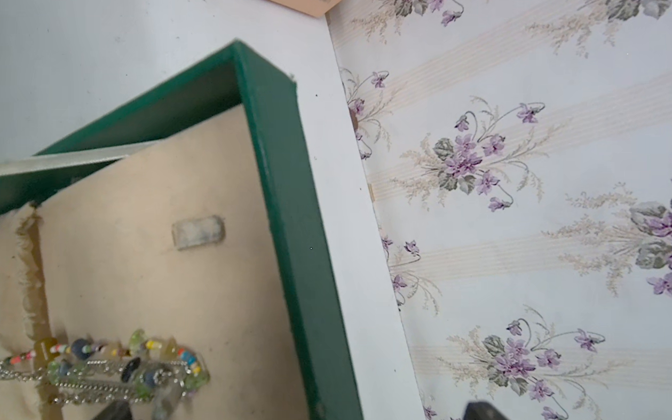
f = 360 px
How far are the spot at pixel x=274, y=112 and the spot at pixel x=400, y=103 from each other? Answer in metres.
0.413
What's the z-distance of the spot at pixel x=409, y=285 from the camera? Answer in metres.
0.510
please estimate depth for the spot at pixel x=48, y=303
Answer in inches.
5.2
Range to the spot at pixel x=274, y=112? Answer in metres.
0.090
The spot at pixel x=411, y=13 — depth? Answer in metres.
0.456
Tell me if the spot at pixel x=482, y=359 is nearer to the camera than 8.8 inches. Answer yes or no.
no
